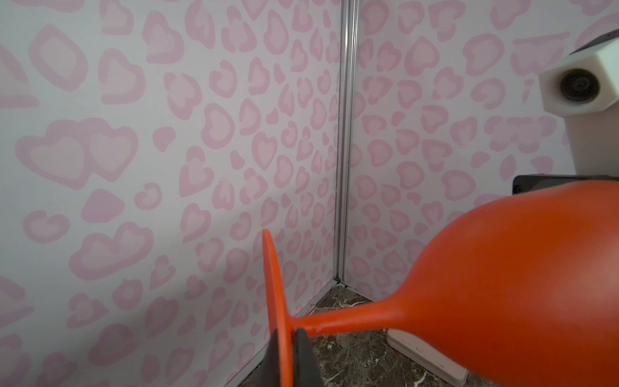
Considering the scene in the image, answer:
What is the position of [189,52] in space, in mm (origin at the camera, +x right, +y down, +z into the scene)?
(-187, -204, 380)

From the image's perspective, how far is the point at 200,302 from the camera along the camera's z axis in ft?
1.515

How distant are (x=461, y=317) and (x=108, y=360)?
0.470 metres

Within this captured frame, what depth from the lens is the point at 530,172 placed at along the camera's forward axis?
0.570 m

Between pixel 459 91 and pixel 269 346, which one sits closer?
pixel 269 346

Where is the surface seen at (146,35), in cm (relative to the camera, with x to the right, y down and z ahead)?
(-22.3, -20.2, 33.0)

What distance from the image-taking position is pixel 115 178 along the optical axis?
322mm

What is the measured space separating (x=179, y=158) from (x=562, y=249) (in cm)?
42.4

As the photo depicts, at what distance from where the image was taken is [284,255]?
2.134ft

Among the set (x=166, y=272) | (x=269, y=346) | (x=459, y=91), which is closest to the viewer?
(x=269, y=346)

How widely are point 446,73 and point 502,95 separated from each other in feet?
0.387

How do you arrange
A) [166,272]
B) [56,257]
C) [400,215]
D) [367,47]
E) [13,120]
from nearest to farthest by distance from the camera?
[13,120]
[56,257]
[166,272]
[367,47]
[400,215]

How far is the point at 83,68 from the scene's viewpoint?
0.922ft

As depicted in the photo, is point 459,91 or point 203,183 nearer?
point 203,183

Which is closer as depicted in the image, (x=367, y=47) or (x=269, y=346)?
(x=269, y=346)

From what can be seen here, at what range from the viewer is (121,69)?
0.311 m

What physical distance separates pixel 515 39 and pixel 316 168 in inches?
18.38

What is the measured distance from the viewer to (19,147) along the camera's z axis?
245 mm

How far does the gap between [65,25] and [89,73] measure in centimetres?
4.7

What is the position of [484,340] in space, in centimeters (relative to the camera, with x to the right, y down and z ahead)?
(6.3, 5.0, 9.7)

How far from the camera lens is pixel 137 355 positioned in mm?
379

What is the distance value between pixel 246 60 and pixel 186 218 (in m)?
0.291

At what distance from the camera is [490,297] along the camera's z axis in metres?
0.098
